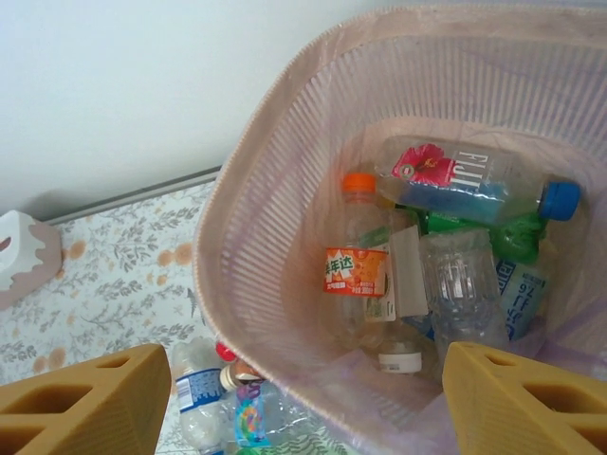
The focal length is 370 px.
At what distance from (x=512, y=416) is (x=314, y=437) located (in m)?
0.44

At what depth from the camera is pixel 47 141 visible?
0.62 m

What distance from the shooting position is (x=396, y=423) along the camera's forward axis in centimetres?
16.0

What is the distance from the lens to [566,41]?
0.751ft

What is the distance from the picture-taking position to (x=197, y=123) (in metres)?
0.60

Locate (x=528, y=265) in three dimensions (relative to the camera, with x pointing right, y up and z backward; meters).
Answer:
(0.220, -0.038, -0.363)

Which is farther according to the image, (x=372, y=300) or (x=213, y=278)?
(x=372, y=300)

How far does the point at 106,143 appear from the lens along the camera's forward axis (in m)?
0.64

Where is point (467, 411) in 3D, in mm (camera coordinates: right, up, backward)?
(36, -42, -83)

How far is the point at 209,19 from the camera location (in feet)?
1.45

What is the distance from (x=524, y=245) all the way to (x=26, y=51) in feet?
2.01

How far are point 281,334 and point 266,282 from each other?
1.54 inches

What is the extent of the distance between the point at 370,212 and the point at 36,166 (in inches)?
25.81

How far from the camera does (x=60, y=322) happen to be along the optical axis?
2.195 feet

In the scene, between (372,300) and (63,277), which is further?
(63,277)

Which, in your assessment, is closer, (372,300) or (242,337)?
(242,337)

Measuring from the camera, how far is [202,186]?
2.180ft

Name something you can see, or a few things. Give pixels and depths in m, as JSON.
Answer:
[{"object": "orange label", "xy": [358, 261], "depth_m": 0.325}, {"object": "pink flower label", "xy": [474, 180], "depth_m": 0.310}]
